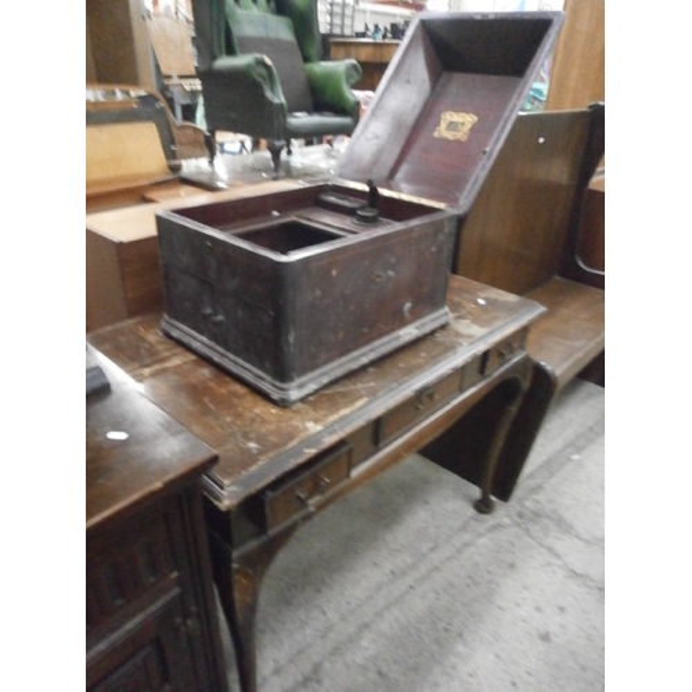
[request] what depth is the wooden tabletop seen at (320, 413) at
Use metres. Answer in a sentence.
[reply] The distance between the camera and the wooden tabletop seen at (320, 413) comes out to 1.24 m.
